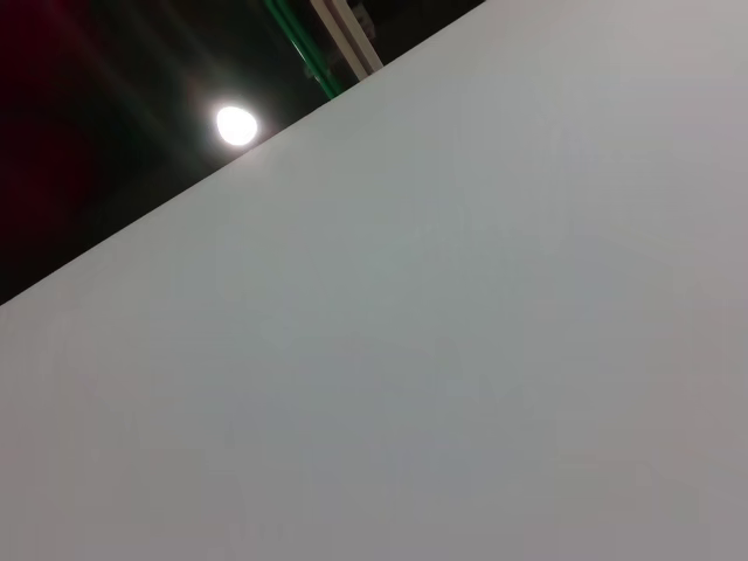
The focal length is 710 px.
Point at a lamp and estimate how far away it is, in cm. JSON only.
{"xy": [235, 124], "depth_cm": 371.3}
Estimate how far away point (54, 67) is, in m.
3.419
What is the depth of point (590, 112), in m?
0.824
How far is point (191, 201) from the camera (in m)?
1.255
